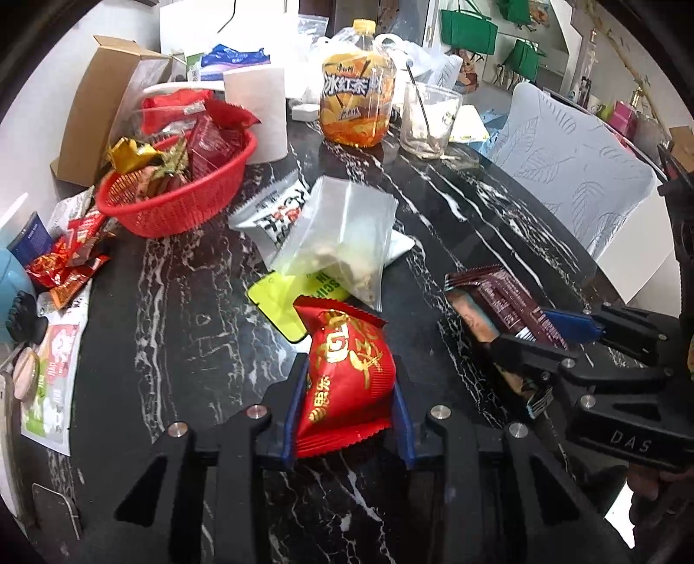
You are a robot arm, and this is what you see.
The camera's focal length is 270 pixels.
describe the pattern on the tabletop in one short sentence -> It has white marble-like veins running across a black surface.
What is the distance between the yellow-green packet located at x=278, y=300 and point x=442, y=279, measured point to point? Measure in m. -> 0.125 m
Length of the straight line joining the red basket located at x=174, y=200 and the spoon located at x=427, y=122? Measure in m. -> 0.330 m
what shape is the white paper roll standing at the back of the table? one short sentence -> It's an upright cylinder.
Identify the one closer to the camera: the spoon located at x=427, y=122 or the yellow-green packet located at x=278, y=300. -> The yellow-green packet
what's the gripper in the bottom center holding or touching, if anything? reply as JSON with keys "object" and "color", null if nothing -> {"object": "snack packet", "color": "red"}
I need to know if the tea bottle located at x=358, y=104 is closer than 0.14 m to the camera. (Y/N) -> N
